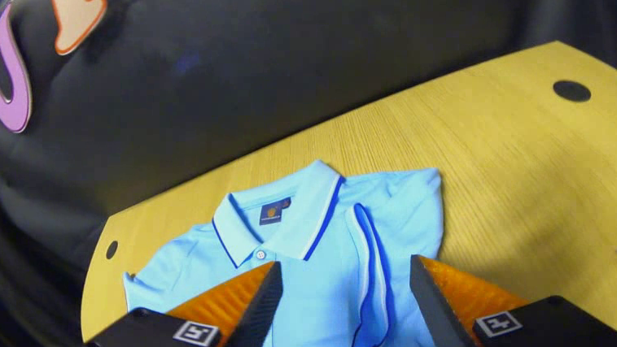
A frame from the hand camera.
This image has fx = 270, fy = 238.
Checking: how far is the light blue polo shirt located at x=317, y=310 from my camera right now?
A: 176 millimetres
B: 93 millimetres
C: 49 millimetres
A
Need to know the nearer one: the wooden table located at x=537, y=197 or the surface at x=238, y=88.
A: the surface at x=238, y=88
B: the wooden table located at x=537, y=197
B
Looking at this photo, what's the depth of the surface at x=435, y=67?
A: 517 millimetres
B: 315 millimetres
B
What distance is there between the surface at x=182, y=197 and the surface at x=459, y=290?
A: 781 millimetres
B: 411 millimetres
B
Calculate the distance from the light blue polo shirt located at x=317, y=310 to the wooden table located at x=537, y=197.
A: 112 millimetres
B: 639 millimetres
C: 358 millimetres
D: 200 millimetres
D
Does the surface at x=130, y=127 lie farther from the camera than the surface at x=408, y=29?
A: No
B: Yes
B
Can you tell how far the surface at x=459, y=290 is from the camera?
A: 94 millimetres
B: 67 millimetres
A
